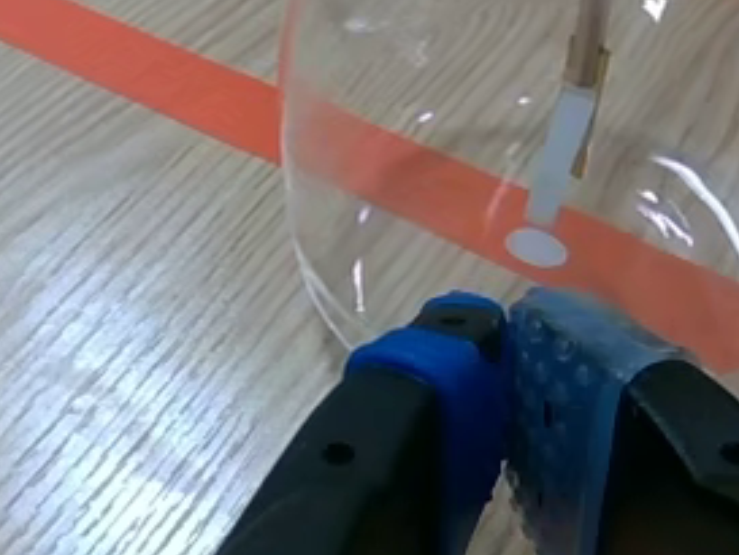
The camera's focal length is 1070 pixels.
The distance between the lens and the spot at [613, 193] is 21.4 cm.
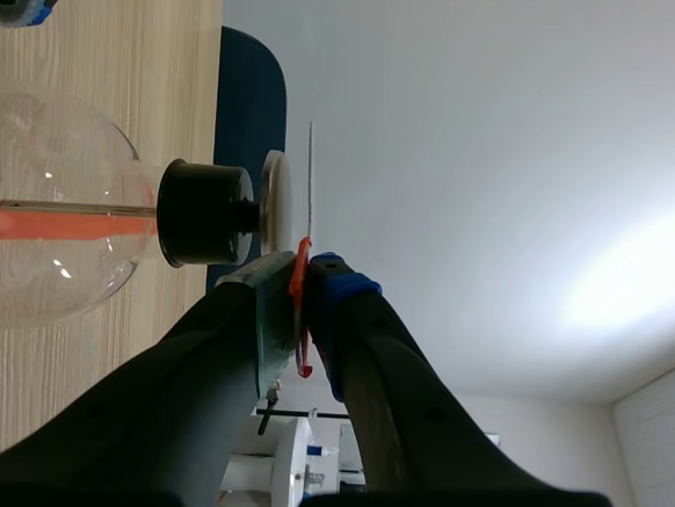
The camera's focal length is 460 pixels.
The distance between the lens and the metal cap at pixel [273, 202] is 14.7 cm.
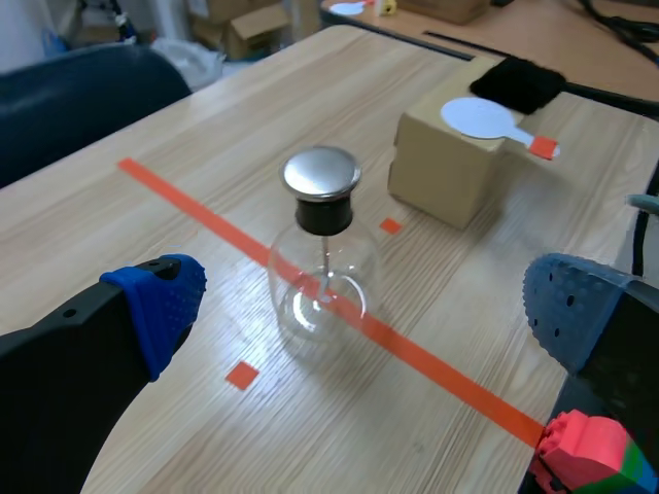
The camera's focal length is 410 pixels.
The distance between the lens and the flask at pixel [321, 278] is 29.9 cm.
